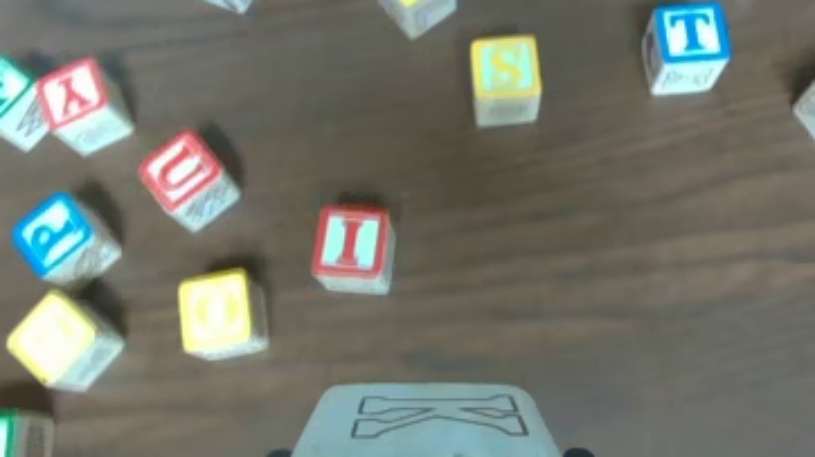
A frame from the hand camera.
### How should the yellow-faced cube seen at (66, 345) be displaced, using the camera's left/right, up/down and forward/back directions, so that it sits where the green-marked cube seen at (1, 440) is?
Left: 23 mm; down: 38 mm; back: 10 mm

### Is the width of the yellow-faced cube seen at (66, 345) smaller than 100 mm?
Yep

